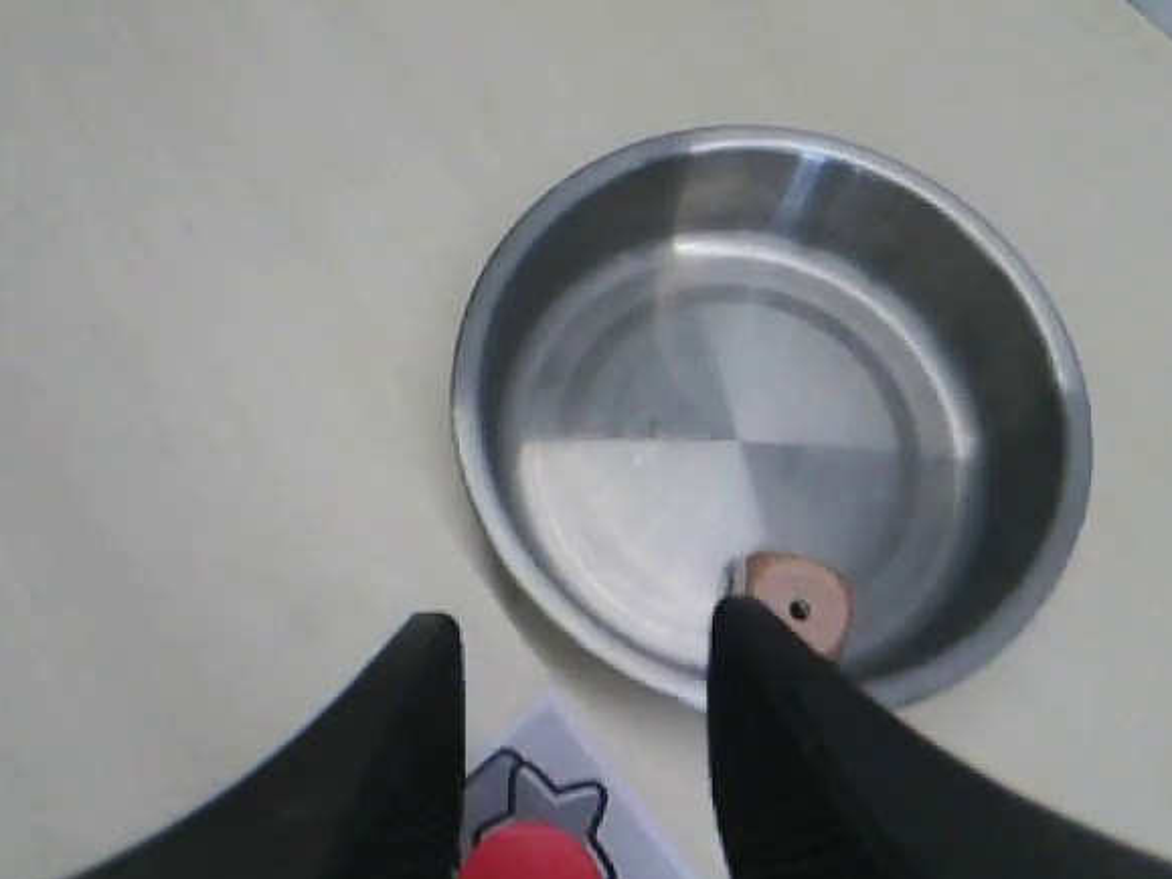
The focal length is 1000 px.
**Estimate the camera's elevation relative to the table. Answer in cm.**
It's 29.5 cm up.

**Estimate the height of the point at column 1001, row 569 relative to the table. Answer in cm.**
Its height is 2.9 cm.

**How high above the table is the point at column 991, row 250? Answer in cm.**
It's 4.4 cm up.

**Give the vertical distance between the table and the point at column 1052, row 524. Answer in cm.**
It's 4.6 cm up.

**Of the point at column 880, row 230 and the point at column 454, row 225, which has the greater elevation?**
The point at column 880, row 230 is higher.

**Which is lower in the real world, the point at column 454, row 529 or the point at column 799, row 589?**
The point at column 454, row 529 is lower.

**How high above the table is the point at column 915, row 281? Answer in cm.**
It's 2.2 cm up.

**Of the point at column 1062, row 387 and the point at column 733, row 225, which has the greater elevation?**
The point at column 1062, row 387 is higher.

